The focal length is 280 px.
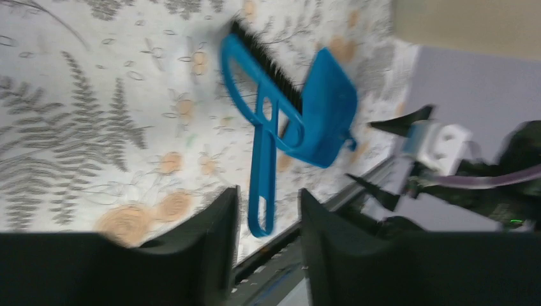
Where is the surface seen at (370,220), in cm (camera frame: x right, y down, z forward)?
(18.7, 12.2, 51.4)

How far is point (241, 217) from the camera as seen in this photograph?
302 mm

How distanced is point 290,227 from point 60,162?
305mm

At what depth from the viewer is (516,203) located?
0.957 feet

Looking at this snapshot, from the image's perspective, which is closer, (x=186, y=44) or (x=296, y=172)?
(x=186, y=44)

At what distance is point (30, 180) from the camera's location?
14.5 centimetres

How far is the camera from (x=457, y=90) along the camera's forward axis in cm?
63.3

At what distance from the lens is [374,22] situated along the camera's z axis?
39.3 centimetres

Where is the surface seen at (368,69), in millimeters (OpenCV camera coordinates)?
(152, -137, 430)

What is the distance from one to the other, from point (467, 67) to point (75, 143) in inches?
29.08

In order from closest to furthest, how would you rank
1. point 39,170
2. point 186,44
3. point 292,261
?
point 39,170
point 186,44
point 292,261

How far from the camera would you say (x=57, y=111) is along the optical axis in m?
0.144

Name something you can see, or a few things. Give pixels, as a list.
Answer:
- brush handle [263,185]

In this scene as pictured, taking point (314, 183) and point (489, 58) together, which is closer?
point (314, 183)

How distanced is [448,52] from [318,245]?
717 mm

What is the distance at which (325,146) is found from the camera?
377mm

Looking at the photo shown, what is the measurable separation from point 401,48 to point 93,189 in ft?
1.783

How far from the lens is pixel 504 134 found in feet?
1.977
